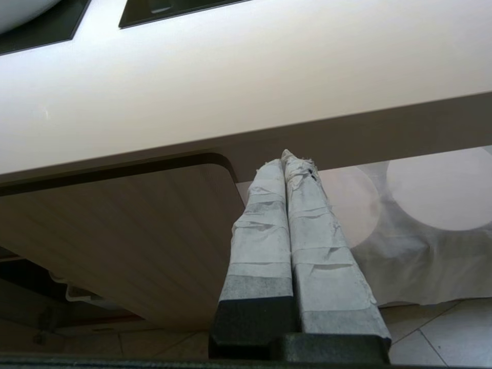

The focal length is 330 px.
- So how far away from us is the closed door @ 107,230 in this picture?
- 19.5 inches
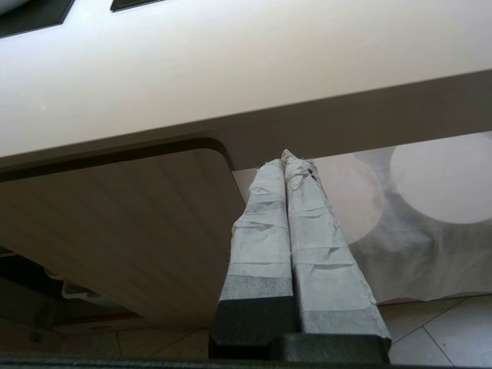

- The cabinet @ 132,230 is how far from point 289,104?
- 12.5 inches
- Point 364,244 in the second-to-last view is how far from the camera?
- 26.7 inches
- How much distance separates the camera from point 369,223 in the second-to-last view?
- 27.6 inches
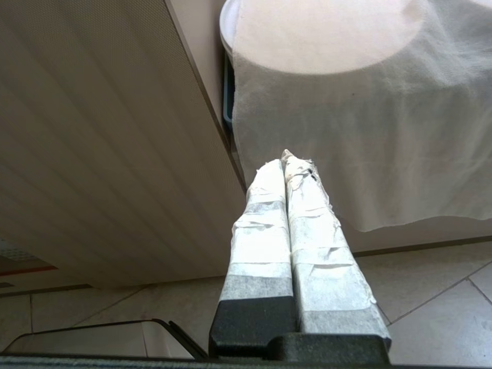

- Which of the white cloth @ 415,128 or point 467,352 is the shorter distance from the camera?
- The white cloth @ 415,128
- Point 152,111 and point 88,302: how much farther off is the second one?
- 18.3 inches
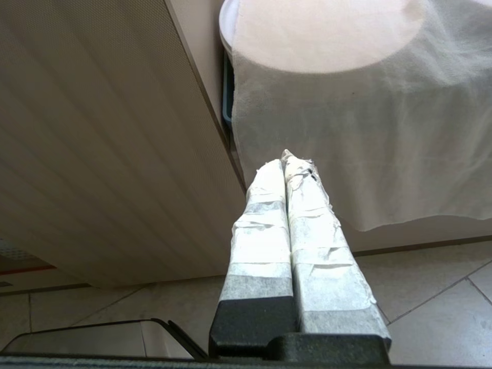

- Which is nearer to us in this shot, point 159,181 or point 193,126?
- Point 193,126
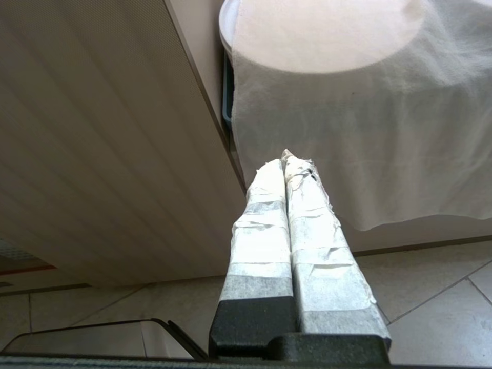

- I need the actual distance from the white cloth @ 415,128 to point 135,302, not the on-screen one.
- 26.7 inches
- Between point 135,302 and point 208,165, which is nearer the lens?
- Point 208,165
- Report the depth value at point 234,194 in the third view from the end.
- 17.4 inches
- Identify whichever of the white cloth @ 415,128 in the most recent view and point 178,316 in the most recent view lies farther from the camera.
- Point 178,316 in the most recent view
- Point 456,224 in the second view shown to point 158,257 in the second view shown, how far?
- 22.7 inches
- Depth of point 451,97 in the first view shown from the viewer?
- 12.1 inches
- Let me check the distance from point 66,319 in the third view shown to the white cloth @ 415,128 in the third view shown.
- 32.6 inches
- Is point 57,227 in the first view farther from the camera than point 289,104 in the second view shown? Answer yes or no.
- Yes
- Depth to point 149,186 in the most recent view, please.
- 16.6 inches
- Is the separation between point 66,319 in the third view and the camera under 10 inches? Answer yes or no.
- No
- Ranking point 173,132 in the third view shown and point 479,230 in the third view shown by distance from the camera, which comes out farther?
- Point 479,230 in the third view shown
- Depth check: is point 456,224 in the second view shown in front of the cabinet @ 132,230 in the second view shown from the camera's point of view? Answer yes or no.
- No
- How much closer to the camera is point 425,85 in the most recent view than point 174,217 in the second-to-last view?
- 6.3 inches
